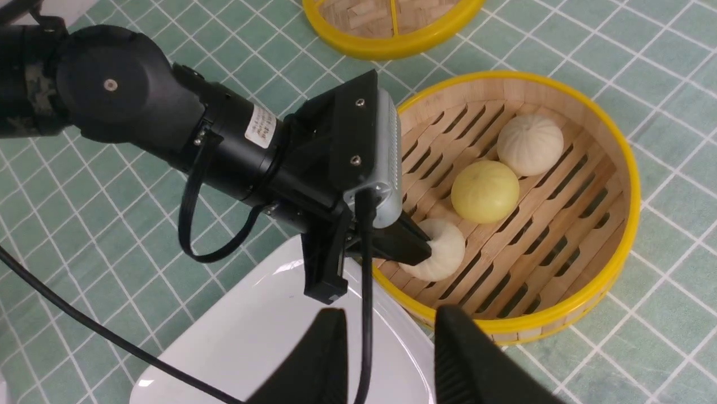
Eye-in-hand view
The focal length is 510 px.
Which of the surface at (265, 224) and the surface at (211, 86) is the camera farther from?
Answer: surface at (265, 224)
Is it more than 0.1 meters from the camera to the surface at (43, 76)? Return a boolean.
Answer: True
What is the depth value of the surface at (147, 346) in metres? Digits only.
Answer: 0.503
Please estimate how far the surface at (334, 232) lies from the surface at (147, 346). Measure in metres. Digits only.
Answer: 0.294
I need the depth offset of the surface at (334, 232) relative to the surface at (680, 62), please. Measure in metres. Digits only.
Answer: -0.157
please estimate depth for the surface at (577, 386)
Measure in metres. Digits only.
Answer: 0.384
